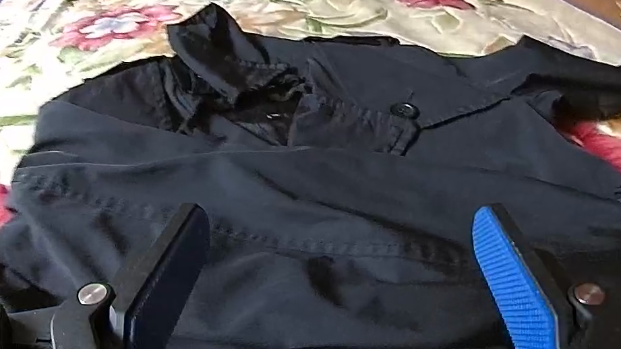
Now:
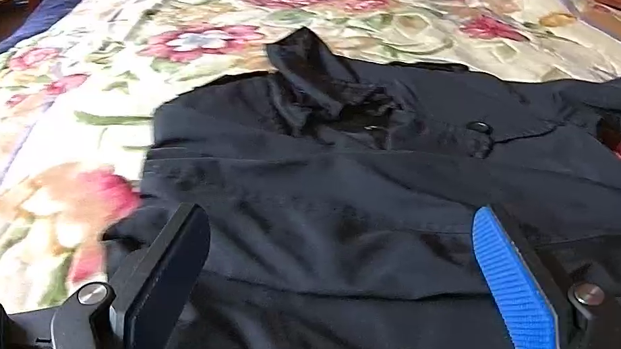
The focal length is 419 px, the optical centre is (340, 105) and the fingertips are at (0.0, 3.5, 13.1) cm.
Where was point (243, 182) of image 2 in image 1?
[111, 191]
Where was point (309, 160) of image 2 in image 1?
[183, 163]
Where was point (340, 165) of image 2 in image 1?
[217, 168]
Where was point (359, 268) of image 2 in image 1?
[224, 304]
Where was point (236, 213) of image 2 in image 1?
[94, 230]
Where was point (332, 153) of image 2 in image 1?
[213, 153]
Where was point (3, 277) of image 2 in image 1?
out of view
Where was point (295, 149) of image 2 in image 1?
[176, 149]
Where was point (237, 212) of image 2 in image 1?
[96, 229]
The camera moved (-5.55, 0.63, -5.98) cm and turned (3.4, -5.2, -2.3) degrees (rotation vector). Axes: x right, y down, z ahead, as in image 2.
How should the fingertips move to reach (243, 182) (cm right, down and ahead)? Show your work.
In image 1: (111, 191)
Lens distortion: too large to triangulate
Depth by eye ≈ 30.0 cm
Right of the camera ≈ -7.2 cm
Down from the camera ≈ 5.7 cm
Offset = (right, down, depth) − fingertips = (-7.2, 5.7, 30.0) − (0.0, 3.5, 13.1) = (-7.2, 2.2, 16.9) cm
Would the fingertips close on that exact spot? no
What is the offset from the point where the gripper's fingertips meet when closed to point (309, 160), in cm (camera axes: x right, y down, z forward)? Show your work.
In image 1: (183, 163)
Lens distortion: too large to triangulate
Depth by eye ≈ 31.9 cm
Right of the camera = (x − centre x) × depth / focal length = (309 − 340) × 31.9 / 419 = -2.4 cm
Down from the camera = (y − centre y) × depth / focal length = (160 − 105) × 31.9 / 419 = 4.2 cm
Offset = (right, down, depth) − fingertips = (-2.4, 4.2, 31.9) − (0.0, 3.5, 13.1) = (-2.4, 0.7, 18.8) cm
Would the fingertips close on that exact spot? no
